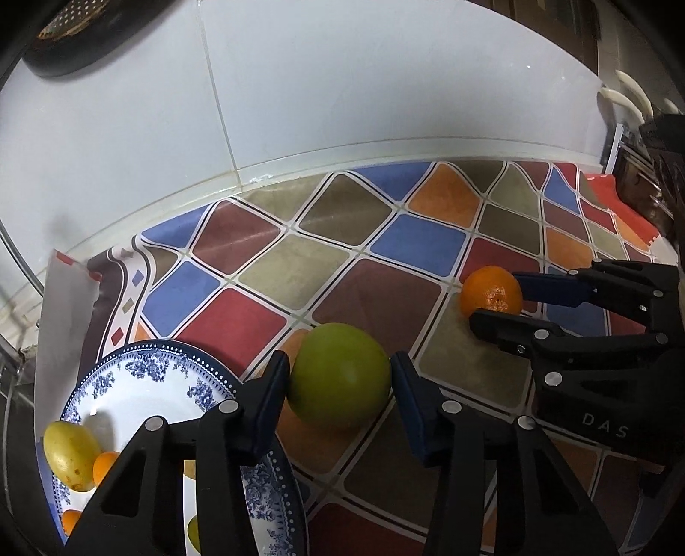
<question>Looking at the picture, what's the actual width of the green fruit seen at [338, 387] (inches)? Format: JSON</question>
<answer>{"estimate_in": 1.6}</answer>
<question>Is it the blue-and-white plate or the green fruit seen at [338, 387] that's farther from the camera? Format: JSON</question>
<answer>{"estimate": "blue-and-white plate"}</answer>
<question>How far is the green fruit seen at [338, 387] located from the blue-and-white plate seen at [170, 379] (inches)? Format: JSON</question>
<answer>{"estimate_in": 4.5}</answer>
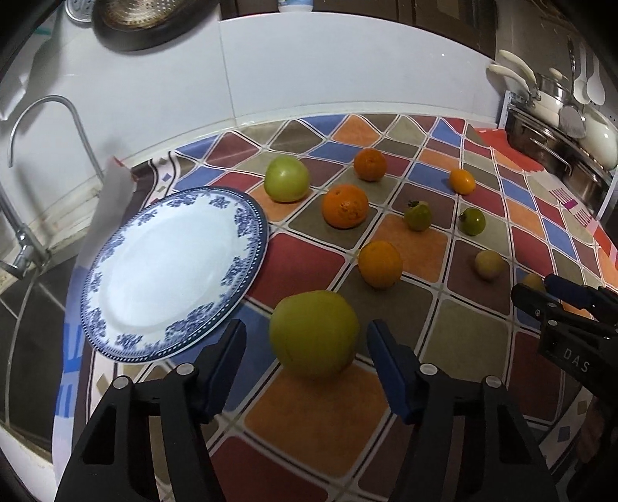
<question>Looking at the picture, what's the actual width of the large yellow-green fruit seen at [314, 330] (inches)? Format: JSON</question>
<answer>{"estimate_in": 1.8}</answer>
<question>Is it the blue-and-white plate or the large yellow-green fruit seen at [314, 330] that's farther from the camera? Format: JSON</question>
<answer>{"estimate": "blue-and-white plate"}</answer>
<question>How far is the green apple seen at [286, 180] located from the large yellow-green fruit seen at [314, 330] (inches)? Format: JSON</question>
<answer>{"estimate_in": 6.3}</answer>
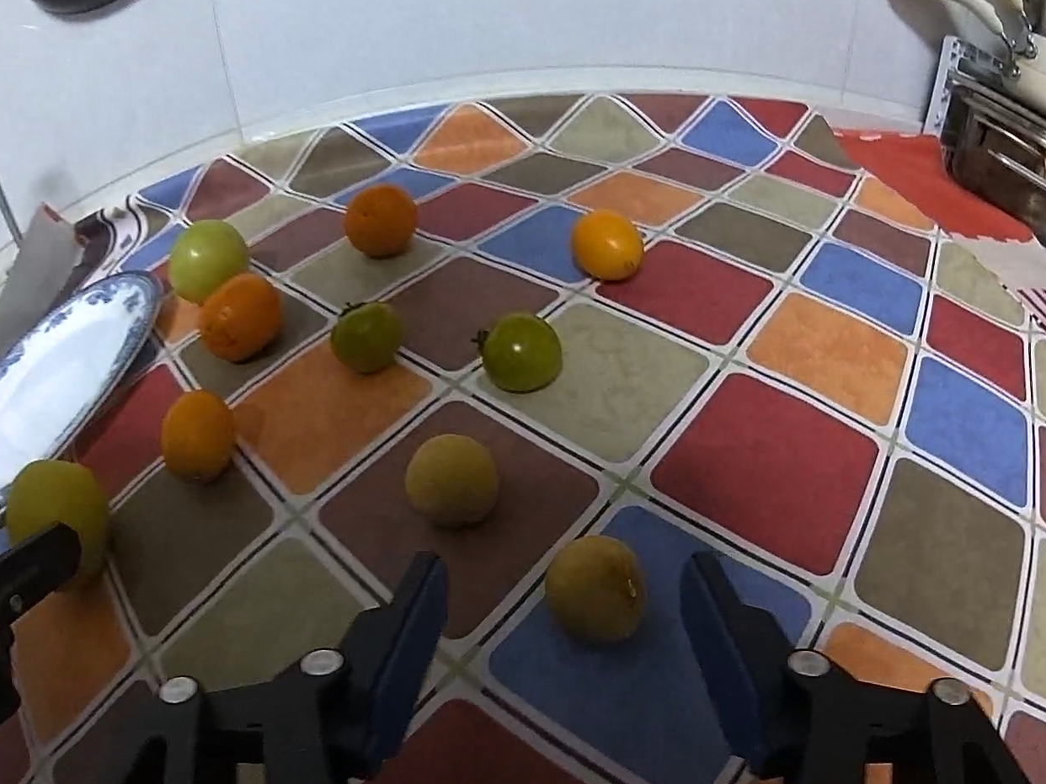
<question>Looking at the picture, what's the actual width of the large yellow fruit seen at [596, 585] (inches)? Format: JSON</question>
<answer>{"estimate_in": 1.0}</answer>
